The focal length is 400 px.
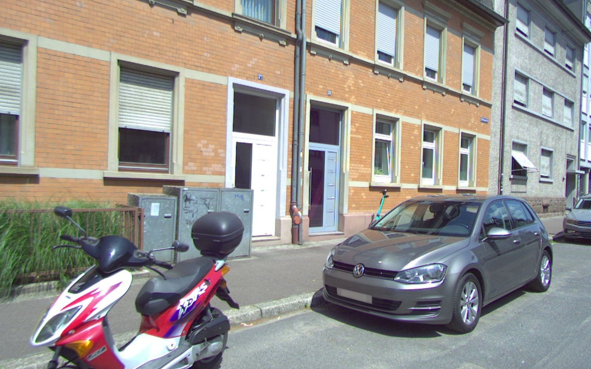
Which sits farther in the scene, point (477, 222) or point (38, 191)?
point (38, 191)

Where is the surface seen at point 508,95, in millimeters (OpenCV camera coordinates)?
(8751, -3510, 16561)

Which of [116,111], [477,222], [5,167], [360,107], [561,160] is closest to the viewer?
[477,222]

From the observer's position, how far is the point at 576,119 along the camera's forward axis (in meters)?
23.1

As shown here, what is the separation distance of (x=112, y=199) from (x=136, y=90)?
1.97m

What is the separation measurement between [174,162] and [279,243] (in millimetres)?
2945

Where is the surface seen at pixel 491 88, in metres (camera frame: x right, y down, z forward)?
(7.62, -3.58, 15.60)

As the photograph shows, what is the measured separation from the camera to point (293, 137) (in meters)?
9.23

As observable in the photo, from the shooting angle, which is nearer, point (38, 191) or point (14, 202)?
point (14, 202)

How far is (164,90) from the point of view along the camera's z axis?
7.50 m

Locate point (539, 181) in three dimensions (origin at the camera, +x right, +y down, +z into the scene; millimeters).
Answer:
(11647, -127, 19264)

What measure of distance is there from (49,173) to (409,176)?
9.54 metres

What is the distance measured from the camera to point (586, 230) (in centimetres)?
1164

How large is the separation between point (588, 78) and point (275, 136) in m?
24.6

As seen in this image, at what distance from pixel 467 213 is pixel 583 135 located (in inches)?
902

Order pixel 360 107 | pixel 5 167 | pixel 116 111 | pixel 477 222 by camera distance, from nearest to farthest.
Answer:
pixel 477 222
pixel 5 167
pixel 116 111
pixel 360 107

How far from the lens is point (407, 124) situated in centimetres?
1214

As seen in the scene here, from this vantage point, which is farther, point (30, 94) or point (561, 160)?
point (561, 160)

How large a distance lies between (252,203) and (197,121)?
216 cm

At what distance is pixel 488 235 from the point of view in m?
4.68

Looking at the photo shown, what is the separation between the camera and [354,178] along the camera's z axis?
1068 centimetres

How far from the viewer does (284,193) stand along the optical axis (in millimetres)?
9110

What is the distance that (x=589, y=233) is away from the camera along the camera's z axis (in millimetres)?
11652
